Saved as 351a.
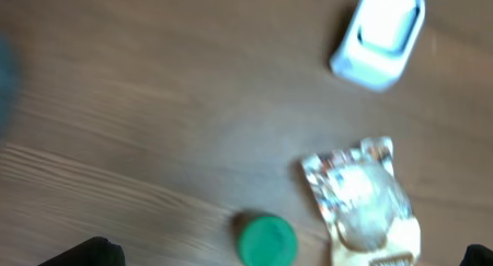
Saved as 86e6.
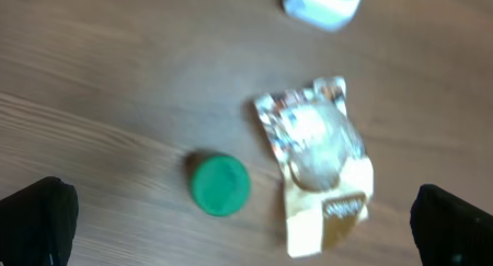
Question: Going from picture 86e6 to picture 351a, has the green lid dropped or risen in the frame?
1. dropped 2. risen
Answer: 1

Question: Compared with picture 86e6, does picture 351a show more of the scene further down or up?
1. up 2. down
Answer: 1

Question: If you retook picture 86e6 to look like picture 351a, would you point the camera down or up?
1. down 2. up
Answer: 2

